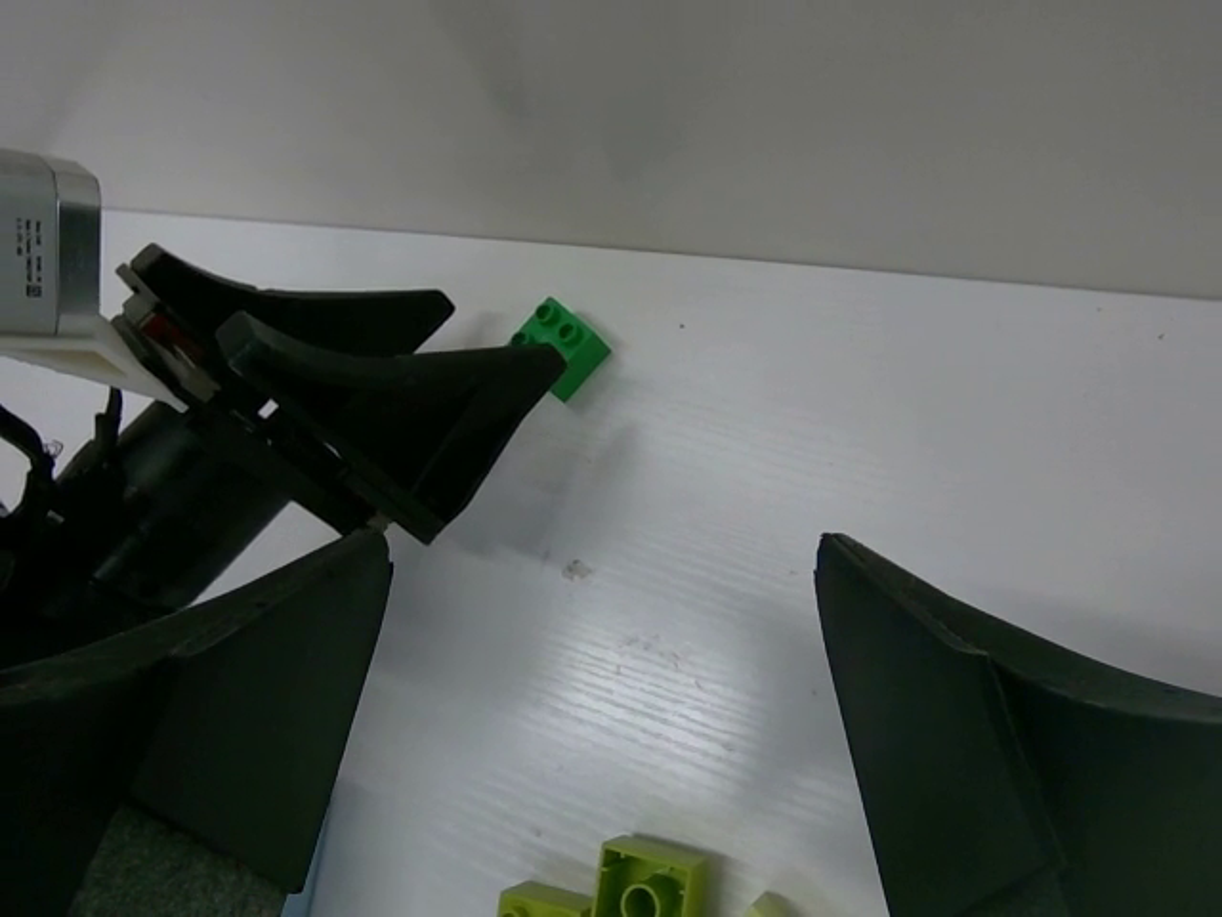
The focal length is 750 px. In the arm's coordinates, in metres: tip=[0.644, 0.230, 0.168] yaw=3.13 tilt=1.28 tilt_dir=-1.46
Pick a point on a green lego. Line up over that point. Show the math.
Green lego: pixel (554, 325)
Spot straight below the gripper: (762, 642)
Error right in the image ~ -0.077 m
Error up in the image ~ 0.134 m
Image right, in the arm's axes = (cos(yaw), sin(yaw)) = (cos(3.13), sin(3.13)) = (-1.000, 0.012)
Image up, in the arm's axes = (-sin(yaw), cos(yaw)) = (-0.012, -1.000)
Move = error right * image right + error up * image up = -0.077 * (-1.000, 0.012) + 0.134 * (-0.012, -1.000) = (0.075, -0.135) m
Goal = tip + move = (0.644, 0.230) + (0.075, -0.135) = (0.719, 0.095) m
Length of the move = sqrt(0.075**2 + (-0.135)**2) = 0.154 m
Already lined up (within 0.02 m)? 0.154 >= 0.02, so no
